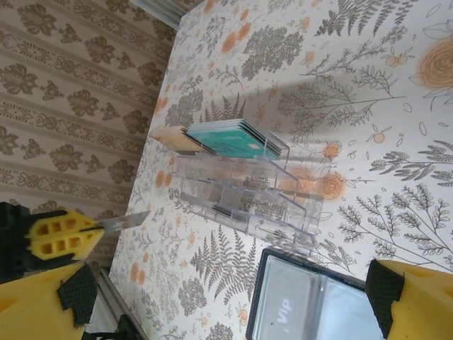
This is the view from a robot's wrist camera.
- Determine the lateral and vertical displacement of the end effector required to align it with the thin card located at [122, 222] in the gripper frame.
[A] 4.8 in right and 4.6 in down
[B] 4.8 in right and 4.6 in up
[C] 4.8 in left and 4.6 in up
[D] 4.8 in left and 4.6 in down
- D
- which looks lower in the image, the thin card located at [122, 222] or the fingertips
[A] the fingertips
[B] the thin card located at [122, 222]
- A
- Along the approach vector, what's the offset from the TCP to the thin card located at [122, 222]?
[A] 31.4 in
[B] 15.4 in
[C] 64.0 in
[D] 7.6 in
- D
